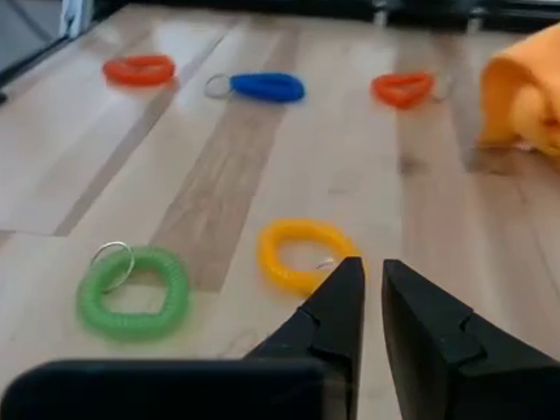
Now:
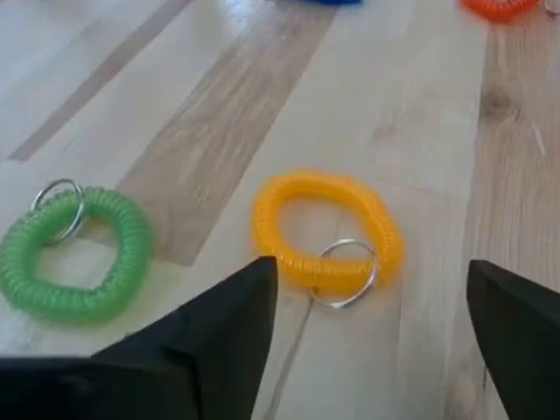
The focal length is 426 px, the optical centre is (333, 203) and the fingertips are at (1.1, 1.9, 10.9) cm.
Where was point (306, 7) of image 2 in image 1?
[261, 105]
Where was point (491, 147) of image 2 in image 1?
[410, 193]
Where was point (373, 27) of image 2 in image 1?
[314, 117]
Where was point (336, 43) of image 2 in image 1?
[289, 130]
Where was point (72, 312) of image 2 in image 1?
[145, 330]
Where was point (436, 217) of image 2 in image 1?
[382, 242]
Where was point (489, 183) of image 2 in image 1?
[412, 217]
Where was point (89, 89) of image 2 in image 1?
[104, 177]
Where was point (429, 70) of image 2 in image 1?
[359, 145]
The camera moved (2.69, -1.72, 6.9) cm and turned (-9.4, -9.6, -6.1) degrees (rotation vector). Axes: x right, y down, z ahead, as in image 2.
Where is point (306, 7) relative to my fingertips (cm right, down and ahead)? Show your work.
In image 1: (261, 105)
Lens distortion: small
With the camera's turn undone = (261, 105) rotated by (9.4, 9.6, 6.1) degrees = (346, 26)
Shift in x = 346 - 306 = 40 px
Pixels from centre = 346 - 333 = 13 px
Depth = (focal length * move right - pixels from centre * move ahead) / shift = (426 * 2.69 - 13 * 6.9) / 40 = (1145.94 - 89.7) / 40 = 1056.24 / 40 = 26.4 cm
Right of the camera = (x - centre x) * depth / focal length = (306 - 333) * 26.4 / 426 = -1.7 cm
Down from the camera = (y - centre y) * depth / focal length = (7 - 203) * 26.4 / 426 = -12.1 cm
Offset = (right, down, depth) - fingertips = (-1.7, -12.1, 26.4) - (1.1, 1.9, 10.9) = (-2.8, -14.0, 15.5) cm
Between the fingers? no
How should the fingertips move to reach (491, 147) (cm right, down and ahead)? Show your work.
In image 1: (410, 193)
Lens distortion: small
With the camera's turn undone = (410, 193) rotated by (9.4, 9.6, 6.1) degrees = (493, 133)
Shift in y = 133 - 147 = -14 px
Pixels from centre = 133 - 203 = -70 px
Depth = (focal length * move down - pixels from centre * move ahead) / shift = (426 * (-1.72) - (-70) * 6.9) / (-14) = (-732.72 - (-483)) / (-14) = -249.72 / (-14) = 17.8 cm
Right of the camera = (x - centre x) * depth / focal length = (491 - 333) * 17.8 / 426 = 6.6 cm
Down from the camera = (y - centre y) * depth / focal length = (147 - 203) * 17.8 / 426 = -2.3 cm
Offset = (right, down, depth) - fingertips = (6.6, -2.3, 17.8) - (1.1, 1.9, 10.9) = (5.5, -4.2, 6.9) cm
Between the fingers? no
